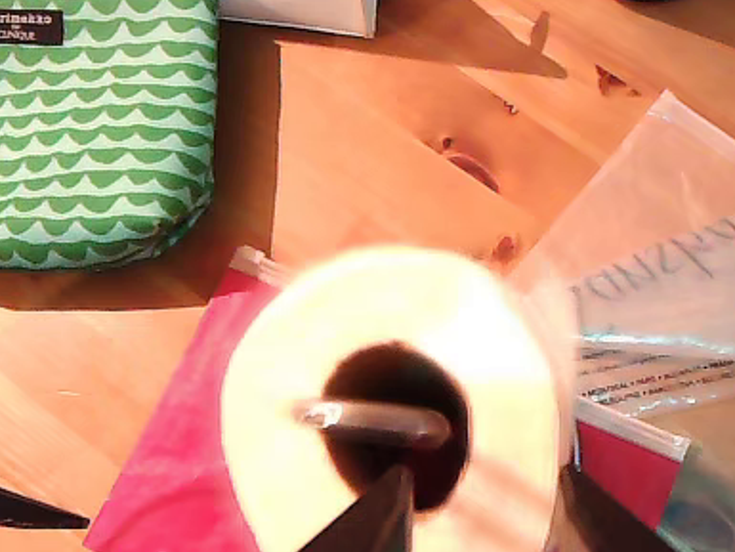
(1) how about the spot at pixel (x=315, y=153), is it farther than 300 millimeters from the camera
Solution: Yes.
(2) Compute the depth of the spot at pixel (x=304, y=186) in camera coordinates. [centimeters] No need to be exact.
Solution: Around 49 centimeters.
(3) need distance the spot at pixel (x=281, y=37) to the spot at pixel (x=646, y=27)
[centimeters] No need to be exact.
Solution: ~21 centimeters
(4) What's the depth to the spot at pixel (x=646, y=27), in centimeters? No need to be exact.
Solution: Roughly 48 centimeters from the viewpoint.
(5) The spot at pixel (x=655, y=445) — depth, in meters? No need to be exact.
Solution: The spot at pixel (x=655, y=445) sits about 0.42 meters away.
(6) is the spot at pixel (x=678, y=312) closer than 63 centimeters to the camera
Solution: Yes.
